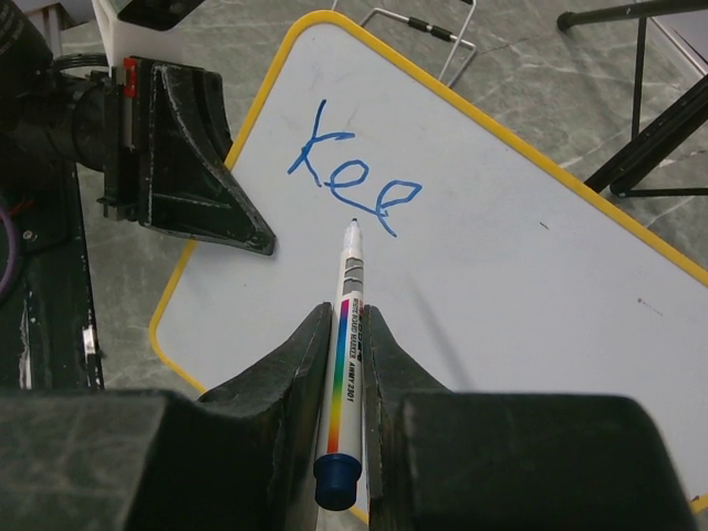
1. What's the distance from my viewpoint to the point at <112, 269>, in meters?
Approximately 0.453 m.
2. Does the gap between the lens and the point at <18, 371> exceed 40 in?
nope
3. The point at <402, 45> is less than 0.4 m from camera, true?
nope
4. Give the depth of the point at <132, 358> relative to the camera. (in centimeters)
Estimated at 41.3 cm.
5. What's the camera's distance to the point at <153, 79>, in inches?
About 9.5 in from the camera.
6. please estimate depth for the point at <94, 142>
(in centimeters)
Depth: 26.8 cm.
